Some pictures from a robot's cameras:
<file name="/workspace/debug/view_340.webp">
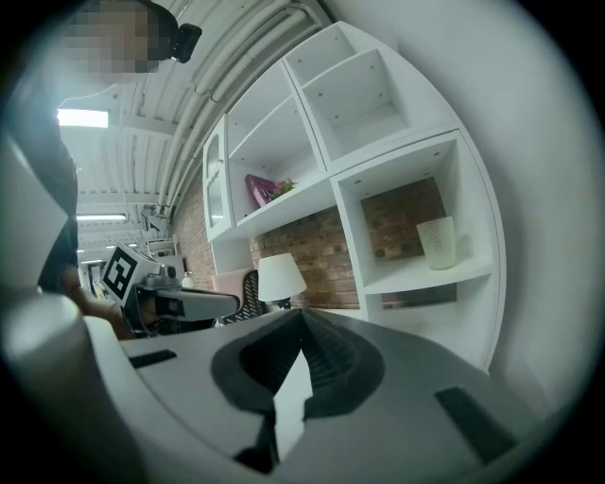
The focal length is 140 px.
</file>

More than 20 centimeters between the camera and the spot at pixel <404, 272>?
Yes
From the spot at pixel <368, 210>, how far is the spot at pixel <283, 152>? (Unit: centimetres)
46.2 centimeters
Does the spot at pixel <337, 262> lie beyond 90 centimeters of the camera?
No
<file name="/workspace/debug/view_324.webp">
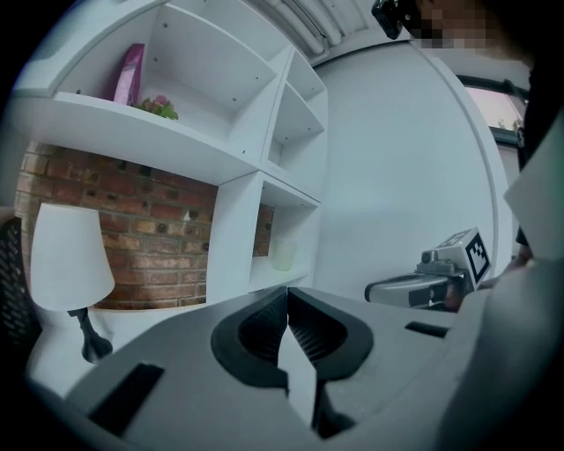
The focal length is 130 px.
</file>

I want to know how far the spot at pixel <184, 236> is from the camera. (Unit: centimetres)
40.4 centimeters
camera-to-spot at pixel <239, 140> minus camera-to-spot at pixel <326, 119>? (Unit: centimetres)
-16.1 centimeters
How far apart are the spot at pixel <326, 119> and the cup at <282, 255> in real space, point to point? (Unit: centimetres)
60.2 centimeters
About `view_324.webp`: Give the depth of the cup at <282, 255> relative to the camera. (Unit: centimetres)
39.7 centimeters
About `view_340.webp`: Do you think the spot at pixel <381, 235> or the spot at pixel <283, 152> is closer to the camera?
The spot at pixel <381, 235>
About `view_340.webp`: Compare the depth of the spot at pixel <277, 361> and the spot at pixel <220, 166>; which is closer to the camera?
The spot at pixel <277, 361>
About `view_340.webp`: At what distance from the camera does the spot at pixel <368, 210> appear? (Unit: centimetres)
53.3 centimeters
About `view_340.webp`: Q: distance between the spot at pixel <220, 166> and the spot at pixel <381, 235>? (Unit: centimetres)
74.7 centimeters
